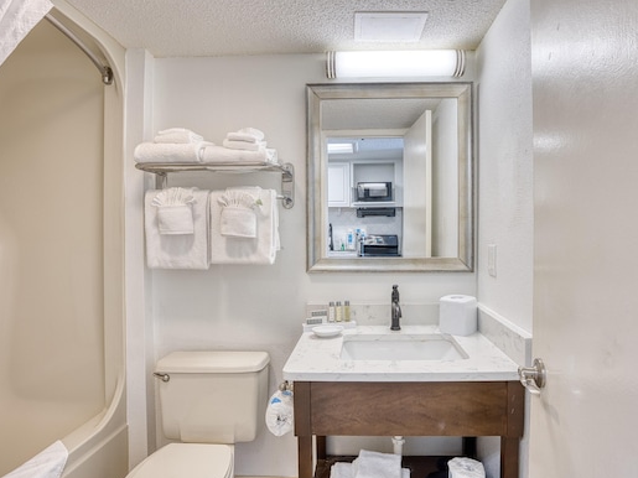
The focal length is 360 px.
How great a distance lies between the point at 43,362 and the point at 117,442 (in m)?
0.56

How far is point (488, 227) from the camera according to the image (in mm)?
1488

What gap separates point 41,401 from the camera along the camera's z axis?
1793 millimetres

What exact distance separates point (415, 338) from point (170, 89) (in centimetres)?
164

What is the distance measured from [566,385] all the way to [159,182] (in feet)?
5.69

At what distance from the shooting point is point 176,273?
1.79 m

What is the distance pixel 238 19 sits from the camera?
146 cm

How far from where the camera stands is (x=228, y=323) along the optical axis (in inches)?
70.0

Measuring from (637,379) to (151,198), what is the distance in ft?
5.52

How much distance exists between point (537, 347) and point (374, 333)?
33.8 inches

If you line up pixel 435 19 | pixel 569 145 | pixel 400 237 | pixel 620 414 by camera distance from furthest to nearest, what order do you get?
pixel 400 237 > pixel 435 19 > pixel 569 145 > pixel 620 414

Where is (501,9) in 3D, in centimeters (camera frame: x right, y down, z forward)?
(68, -86, 132)

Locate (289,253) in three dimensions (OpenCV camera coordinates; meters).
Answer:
(-0.14, 0.07, 1.76)

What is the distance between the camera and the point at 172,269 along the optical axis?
1.75m

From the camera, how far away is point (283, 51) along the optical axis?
1705mm

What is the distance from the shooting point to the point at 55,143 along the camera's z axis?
6.01ft

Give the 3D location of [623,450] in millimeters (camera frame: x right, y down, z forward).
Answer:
(440, 305, 490)

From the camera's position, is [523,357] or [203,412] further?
[203,412]

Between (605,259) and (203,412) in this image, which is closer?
(605,259)

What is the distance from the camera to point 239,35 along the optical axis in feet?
5.18

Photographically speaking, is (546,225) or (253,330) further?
(253,330)

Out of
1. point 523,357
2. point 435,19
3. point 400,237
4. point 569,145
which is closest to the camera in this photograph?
point 569,145

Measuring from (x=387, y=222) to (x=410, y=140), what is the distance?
1.31 ft
